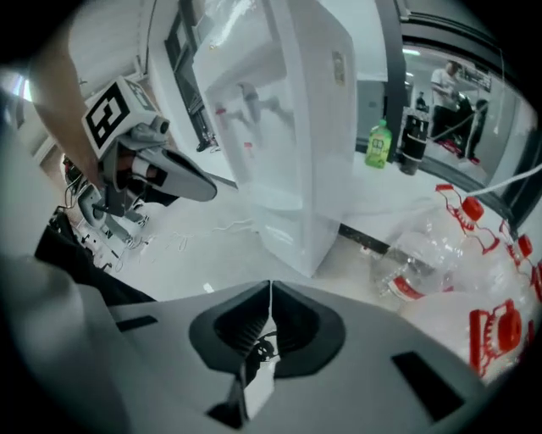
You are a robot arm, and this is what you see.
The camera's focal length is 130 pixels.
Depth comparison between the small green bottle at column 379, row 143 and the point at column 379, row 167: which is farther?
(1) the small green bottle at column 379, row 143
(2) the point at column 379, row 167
(2) the point at column 379, row 167
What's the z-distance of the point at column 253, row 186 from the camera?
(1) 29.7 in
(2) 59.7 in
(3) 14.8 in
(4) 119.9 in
(3) 14.8 in
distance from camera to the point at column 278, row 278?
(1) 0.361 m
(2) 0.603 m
(2) 0.603 m
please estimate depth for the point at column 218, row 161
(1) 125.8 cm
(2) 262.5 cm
(1) 125.8 cm
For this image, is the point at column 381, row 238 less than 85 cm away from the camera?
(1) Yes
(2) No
(1) Yes
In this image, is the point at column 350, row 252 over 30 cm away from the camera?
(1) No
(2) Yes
(2) Yes
